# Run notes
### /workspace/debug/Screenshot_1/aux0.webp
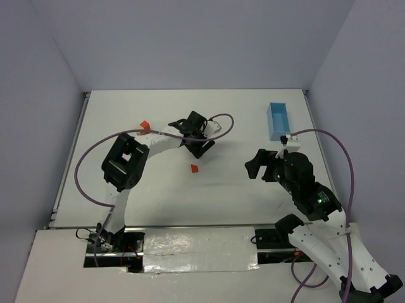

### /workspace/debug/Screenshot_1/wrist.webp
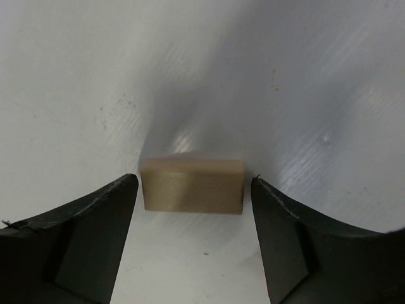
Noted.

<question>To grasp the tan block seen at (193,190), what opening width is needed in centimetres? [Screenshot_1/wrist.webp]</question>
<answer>The physical width of the tan block seen at (193,190) comes out to 3.2 cm.</answer>
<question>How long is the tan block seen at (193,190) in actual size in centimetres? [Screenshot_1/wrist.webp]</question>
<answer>The length of the tan block seen at (193,190) is about 5.8 cm.</answer>
